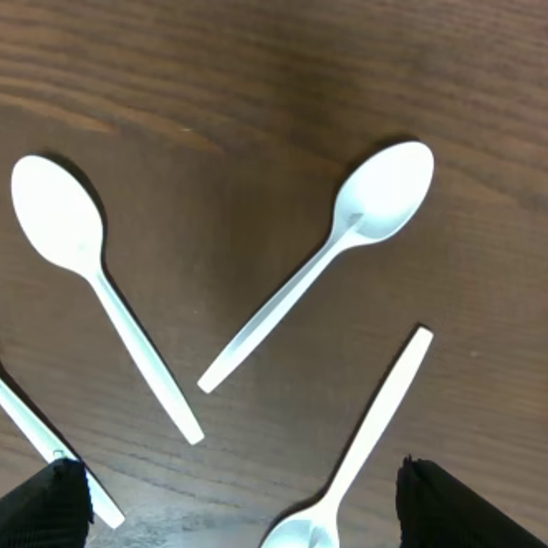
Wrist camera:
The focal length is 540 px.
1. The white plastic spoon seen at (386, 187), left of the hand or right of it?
right
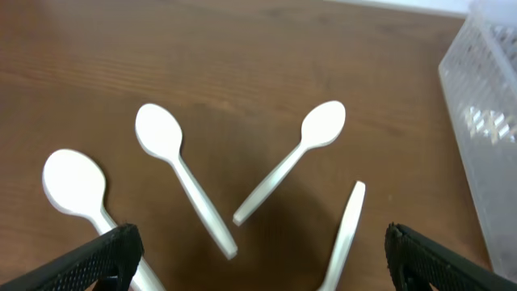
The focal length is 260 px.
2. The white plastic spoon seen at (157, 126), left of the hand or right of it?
left
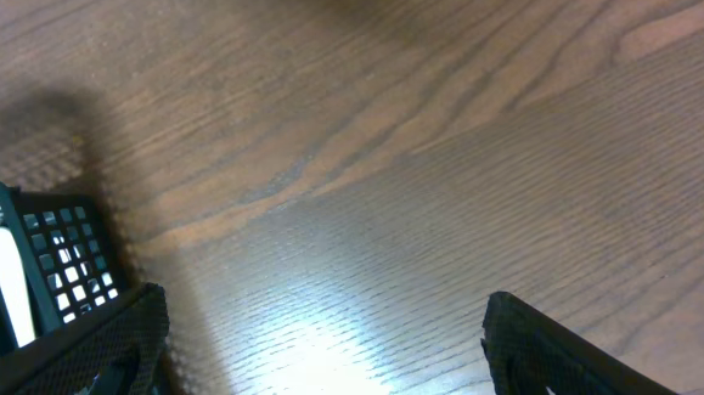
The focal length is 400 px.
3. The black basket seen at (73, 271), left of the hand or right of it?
left
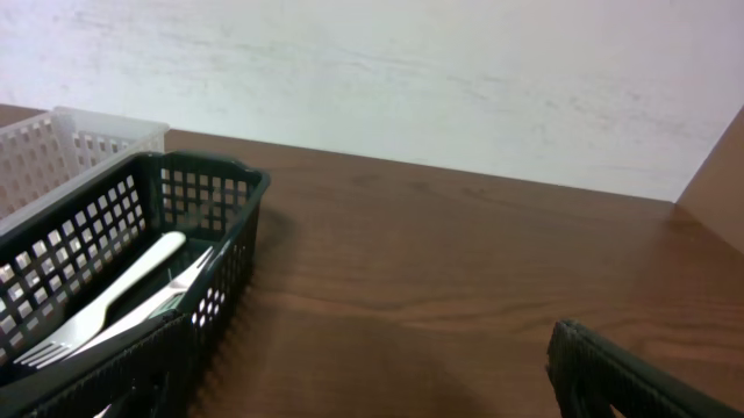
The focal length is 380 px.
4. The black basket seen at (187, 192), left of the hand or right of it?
left
